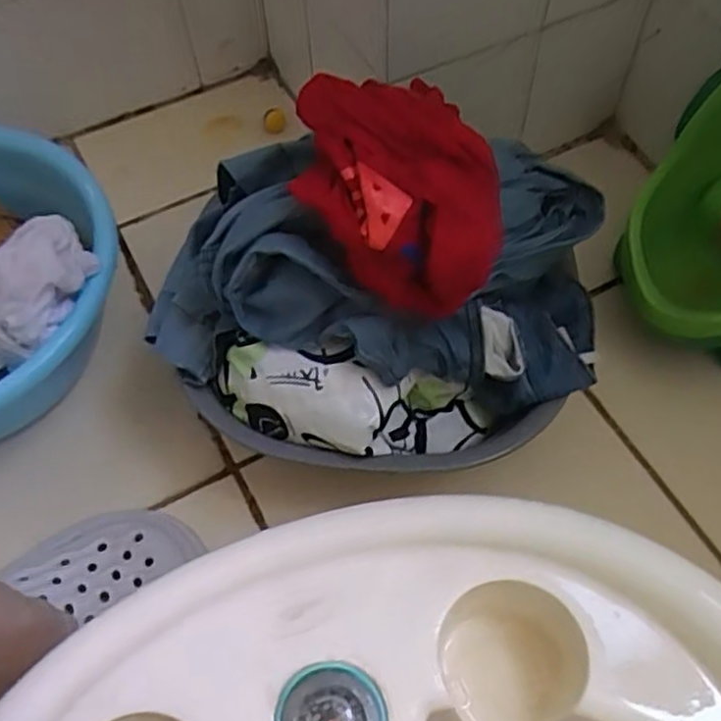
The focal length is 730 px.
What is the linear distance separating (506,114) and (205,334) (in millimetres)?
390

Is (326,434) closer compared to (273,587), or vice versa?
(273,587)

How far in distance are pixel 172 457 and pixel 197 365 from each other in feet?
0.478

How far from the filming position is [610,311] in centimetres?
68.4

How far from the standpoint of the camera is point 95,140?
0.823 metres

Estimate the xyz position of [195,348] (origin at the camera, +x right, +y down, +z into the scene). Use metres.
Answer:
(-0.118, -0.008, 0.520)

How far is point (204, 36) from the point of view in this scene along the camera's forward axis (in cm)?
90.4

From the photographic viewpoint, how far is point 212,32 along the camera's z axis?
2.943 feet

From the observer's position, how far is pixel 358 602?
347 millimetres

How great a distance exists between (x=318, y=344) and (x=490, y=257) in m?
0.126

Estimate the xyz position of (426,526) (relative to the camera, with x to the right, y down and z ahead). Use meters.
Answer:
(0.033, 0.083, 0.360)

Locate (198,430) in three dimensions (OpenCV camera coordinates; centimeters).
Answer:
(-14.0, 6.1, 63.0)

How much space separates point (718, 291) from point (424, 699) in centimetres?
45.5

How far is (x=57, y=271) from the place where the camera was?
0.534 meters

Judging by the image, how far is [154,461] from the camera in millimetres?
626

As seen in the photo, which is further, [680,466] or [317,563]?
[680,466]

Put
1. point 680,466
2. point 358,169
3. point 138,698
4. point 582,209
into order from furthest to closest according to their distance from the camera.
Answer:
point 680,466 > point 582,209 > point 358,169 > point 138,698

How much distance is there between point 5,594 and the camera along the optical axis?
0.380 m

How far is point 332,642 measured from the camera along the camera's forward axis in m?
0.340

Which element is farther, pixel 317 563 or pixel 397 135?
pixel 397 135

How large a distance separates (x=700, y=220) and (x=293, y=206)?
37.0 centimetres

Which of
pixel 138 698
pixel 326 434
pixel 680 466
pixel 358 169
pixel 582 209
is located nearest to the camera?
pixel 138 698

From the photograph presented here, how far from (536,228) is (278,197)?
0.179m
